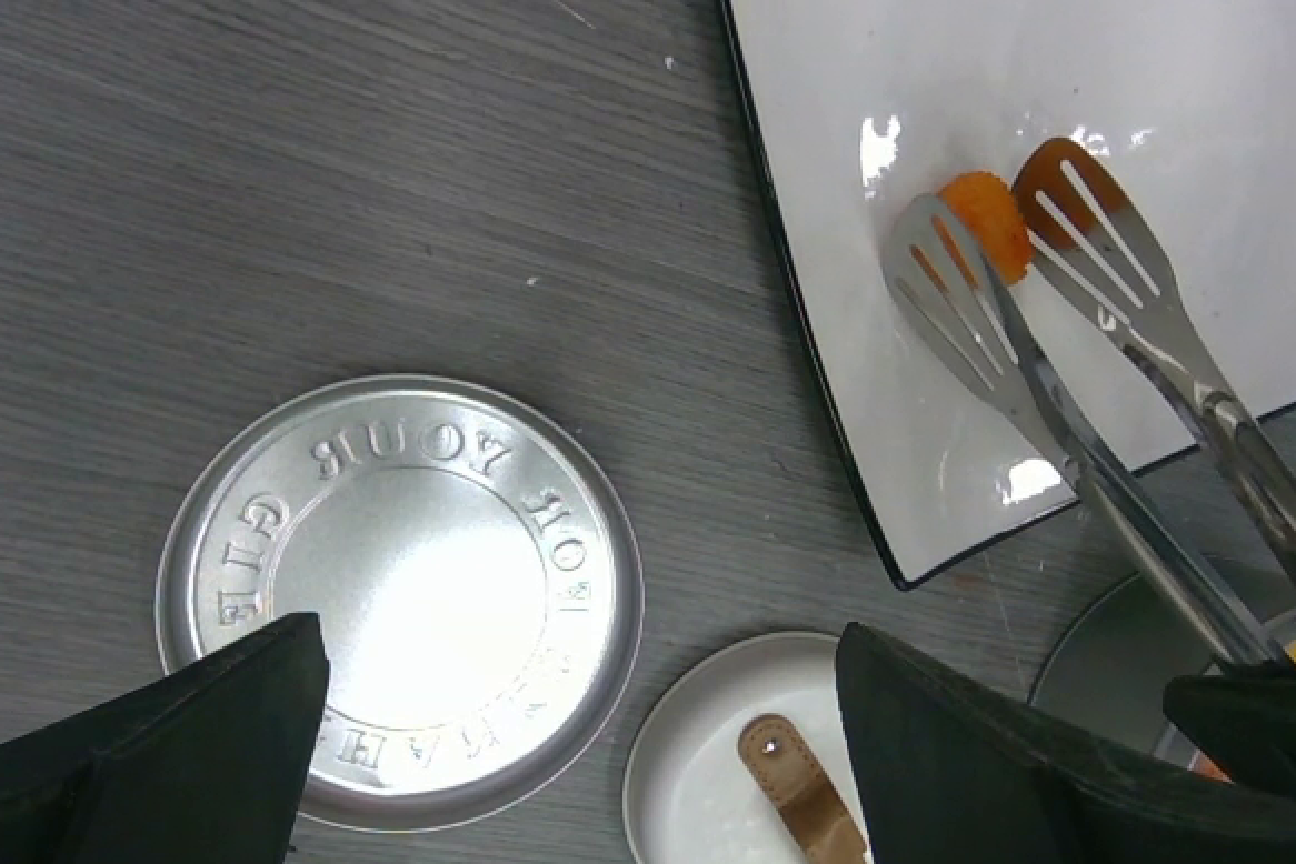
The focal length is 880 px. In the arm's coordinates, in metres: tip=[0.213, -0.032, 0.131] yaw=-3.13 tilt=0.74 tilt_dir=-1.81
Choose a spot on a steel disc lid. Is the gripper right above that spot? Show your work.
Steel disc lid: pixel (454, 538)
Spot straight below the gripper: (495, 527)
Offset right in the image: about -0.012 m
Offset up in the image: about -0.004 m
Image right, in the arm's axes = (cos(yaw), sin(yaw)) = (cos(-3.13), sin(-3.13)) = (-1.000, -0.012)
Image up, in the arm's axes = (-sin(yaw), cos(yaw)) = (0.012, -1.000)
Move = offset right * image right + offset up * image up = -0.012 * (-1.000, -0.012) + (-0.004) * (0.012, -1.000) = (0.012, 0.004) m
New position = tip + move = (0.213, -0.032) + (0.012, 0.004) = (0.225, -0.028) m
Distance to move = sqrt(0.012^2 + 0.004^2) = 0.013 m
Lined up (within 0.02 m)? 0.013 < 0.02, so yes
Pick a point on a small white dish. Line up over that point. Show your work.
Small white dish: pixel (712, 845)
Spot straight below the gripper: (495, 527)
Offset right in the image: about 0.065 m
Offset up in the image: about -0.100 m
Image right, in the arm's axes = (cos(yaw), sin(yaw)) = (cos(-3.13), sin(-3.13)) = (-1.000, -0.012)
Image up, in the arm's axes = (-sin(yaw), cos(yaw)) = (0.012, -1.000)
Move = offset right * image right + offset up * image up = 0.065 * (-1.000, -0.012) + (-0.100) * (0.012, -1.000) = (-0.066, 0.099) m
New position = tip + move = (0.213, -0.032) + (-0.066, 0.099) = (0.147, 0.067) m
Distance to move = sqrt((-0.066)^2 + 0.099^2) = 0.119 m
Lined up already (within 0.02 m)? 0.119 >= 0.02, so no
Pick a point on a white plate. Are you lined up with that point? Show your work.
White plate: pixel (885, 98)
Spot straight below the gripper: (495, 527)
Offset right in the image: about 0.110 m
Offset up in the image: about 0.125 m
Image right, in the arm's axes = (cos(yaw), sin(yaw)) = (cos(-3.13), sin(-3.13)) = (-1.000, -0.012)
Image up, in the arm's axes = (-sin(yaw), cos(yaw)) = (0.012, -1.000)
Move = offset right * image right + offset up * image up = 0.110 * (-1.000, -0.012) + 0.125 * (0.012, -1.000) = (-0.108, -0.126) m
New position = tip + move = (0.213, -0.032) + (-0.108, -0.126) = (0.105, -0.158) m
Distance to move = sqrt((-0.108)^2 + (-0.126)^2) = 0.166 m
Lined up (within 0.02 m)? 0.166 >= 0.02, so no
